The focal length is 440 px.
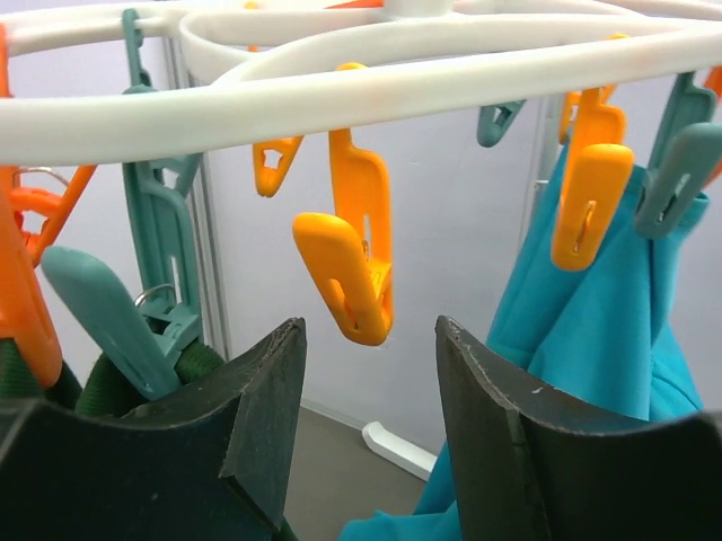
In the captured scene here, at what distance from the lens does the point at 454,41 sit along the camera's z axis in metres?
0.14

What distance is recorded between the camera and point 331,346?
68.4cm

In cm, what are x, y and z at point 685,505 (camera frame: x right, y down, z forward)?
(2.6, 1.9, 3.6)

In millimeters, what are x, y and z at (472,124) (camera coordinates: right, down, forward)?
(111, -155, 464)

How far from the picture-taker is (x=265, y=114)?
0.08 m

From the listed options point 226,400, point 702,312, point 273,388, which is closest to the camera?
point 226,400

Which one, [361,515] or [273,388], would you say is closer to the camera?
[273,388]

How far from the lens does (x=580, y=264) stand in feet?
0.54

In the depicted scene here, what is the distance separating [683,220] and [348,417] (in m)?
0.59

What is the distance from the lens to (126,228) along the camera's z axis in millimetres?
627

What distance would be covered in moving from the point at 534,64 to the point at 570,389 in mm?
184

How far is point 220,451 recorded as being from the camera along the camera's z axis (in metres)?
0.07

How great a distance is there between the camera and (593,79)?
117 mm

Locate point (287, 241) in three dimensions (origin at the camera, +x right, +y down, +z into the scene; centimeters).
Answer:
(-12.1, -4.5, 67.0)

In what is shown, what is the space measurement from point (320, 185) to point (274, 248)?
0.15m

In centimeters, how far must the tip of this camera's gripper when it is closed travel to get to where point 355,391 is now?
56.2

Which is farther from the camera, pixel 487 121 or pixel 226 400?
pixel 487 121

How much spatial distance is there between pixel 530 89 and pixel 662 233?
0.11 meters

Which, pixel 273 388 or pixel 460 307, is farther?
pixel 460 307

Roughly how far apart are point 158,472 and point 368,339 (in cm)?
7.0

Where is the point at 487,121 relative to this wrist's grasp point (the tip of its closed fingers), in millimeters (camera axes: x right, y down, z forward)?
(58, -92, 63)

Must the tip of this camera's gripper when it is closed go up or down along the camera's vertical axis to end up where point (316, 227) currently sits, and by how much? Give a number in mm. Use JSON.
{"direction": "up", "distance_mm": 29}

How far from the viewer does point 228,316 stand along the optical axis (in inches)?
31.99

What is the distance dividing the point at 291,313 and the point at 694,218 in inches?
23.49

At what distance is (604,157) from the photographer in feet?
0.44

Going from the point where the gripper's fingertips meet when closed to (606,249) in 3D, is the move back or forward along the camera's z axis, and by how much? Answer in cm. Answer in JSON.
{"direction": "forward", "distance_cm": 6.2}

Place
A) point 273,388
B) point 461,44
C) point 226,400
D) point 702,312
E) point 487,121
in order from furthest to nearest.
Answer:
1. point 702,312
2. point 487,121
3. point 461,44
4. point 273,388
5. point 226,400
